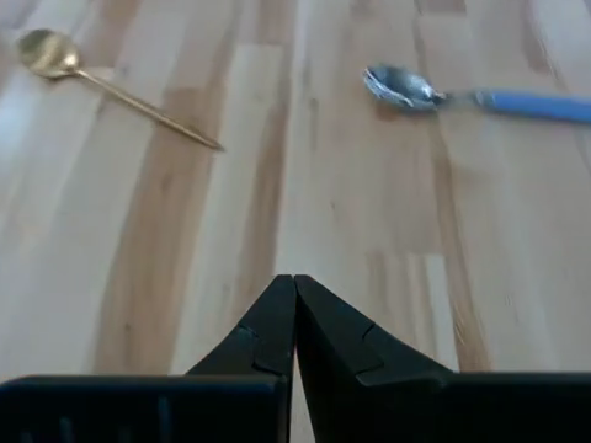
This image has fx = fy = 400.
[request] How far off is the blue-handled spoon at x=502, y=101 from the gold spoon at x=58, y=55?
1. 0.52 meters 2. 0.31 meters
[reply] 2.
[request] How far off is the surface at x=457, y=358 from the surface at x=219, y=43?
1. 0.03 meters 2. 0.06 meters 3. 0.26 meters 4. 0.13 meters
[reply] 3.
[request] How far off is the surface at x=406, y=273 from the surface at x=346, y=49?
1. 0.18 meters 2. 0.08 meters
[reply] 1.
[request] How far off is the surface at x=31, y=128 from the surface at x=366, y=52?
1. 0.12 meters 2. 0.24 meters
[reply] 2.
